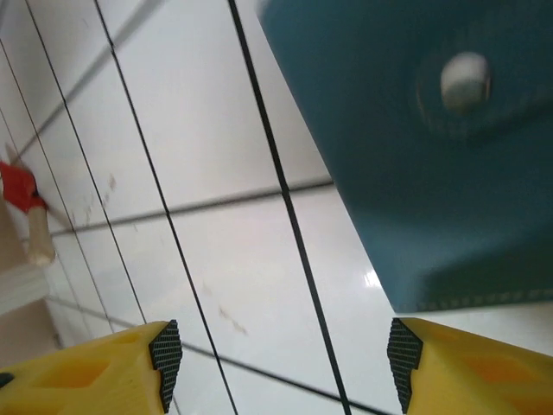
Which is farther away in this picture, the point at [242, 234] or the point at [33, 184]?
the point at [33, 184]
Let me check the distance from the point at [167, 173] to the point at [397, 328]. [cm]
15 cm
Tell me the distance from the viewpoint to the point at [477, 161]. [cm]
8 cm
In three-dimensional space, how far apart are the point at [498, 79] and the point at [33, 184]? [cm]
46 cm
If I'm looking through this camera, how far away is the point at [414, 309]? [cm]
11 cm
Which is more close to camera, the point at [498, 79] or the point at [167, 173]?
the point at [498, 79]
